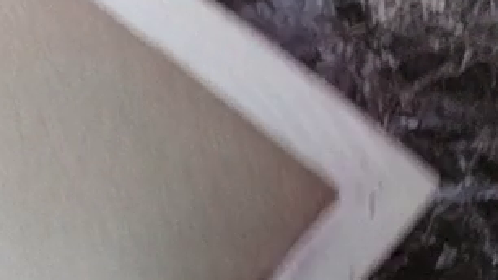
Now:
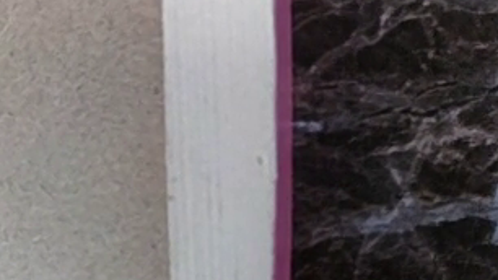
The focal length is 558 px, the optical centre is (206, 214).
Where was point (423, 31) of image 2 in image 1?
[490, 69]
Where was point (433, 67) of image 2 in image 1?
[494, 93]
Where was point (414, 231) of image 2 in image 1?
[470, 203]
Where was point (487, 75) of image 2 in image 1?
out of view
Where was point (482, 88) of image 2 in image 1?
out of view
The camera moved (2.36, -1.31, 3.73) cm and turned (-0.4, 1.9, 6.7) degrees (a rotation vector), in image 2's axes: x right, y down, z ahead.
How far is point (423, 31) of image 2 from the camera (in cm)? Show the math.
Same point in image 1: (490, 69)
Lens distortion: too large to triangulate
Estimated depth ≈ 7.7 cm
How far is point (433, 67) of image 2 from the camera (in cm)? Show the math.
Same point in image 1: (494, 93)
Lens distortion: too large to triangulate
Estimated depth ≈ 7.8 cm
